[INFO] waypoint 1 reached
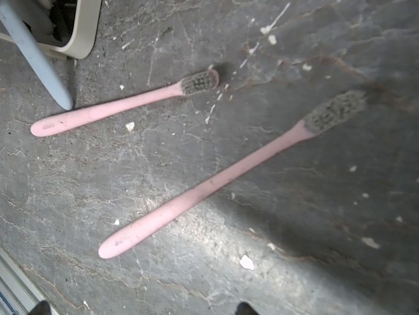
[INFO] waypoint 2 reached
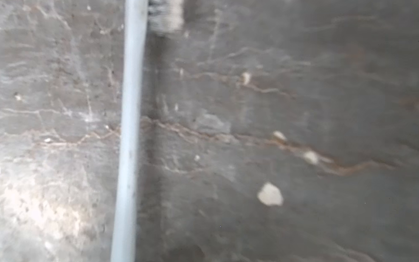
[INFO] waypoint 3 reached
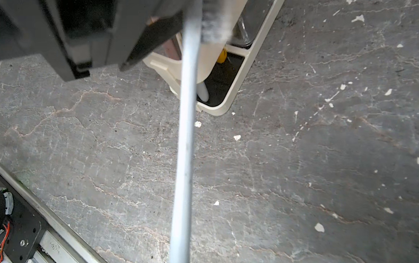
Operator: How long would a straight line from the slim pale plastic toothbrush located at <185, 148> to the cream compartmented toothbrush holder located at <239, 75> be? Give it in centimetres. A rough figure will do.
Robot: 20 cm
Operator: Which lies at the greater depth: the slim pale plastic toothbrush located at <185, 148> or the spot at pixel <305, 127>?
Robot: the spot at pixel <305, 127>
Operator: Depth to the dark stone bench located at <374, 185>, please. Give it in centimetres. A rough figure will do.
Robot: 23 cm
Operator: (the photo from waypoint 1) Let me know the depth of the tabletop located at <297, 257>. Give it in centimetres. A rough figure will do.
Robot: 14 cm
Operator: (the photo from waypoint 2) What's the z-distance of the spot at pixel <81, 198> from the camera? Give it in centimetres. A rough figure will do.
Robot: 9 cm
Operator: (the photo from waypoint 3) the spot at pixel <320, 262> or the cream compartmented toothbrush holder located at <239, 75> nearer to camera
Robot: the spot at pixel <320, 262>
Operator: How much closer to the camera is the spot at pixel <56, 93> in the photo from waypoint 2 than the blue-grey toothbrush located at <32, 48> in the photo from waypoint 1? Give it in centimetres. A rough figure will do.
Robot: 6 cm
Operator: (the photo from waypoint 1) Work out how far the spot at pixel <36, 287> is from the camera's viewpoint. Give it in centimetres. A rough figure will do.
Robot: 22 cm
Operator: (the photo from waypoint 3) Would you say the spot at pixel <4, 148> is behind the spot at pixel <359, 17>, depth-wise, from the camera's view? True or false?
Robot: true
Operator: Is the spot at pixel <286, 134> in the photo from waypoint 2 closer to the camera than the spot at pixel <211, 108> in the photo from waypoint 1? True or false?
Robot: true
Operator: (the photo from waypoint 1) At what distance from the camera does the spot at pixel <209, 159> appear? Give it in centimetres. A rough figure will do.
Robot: 15 cm
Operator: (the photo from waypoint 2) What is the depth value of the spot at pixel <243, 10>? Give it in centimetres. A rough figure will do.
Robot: 10 cm
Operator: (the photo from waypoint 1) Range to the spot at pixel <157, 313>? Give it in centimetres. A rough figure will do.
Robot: 17 cm
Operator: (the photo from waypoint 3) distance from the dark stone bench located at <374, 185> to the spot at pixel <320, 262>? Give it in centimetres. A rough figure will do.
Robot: 8 cm
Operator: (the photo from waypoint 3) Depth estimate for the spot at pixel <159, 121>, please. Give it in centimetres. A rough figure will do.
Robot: 31 cm
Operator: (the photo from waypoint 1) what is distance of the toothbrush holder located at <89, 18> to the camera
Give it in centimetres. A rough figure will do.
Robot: 16 cm
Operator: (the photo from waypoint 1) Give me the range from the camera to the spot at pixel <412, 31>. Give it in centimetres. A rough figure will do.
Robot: 12 cm
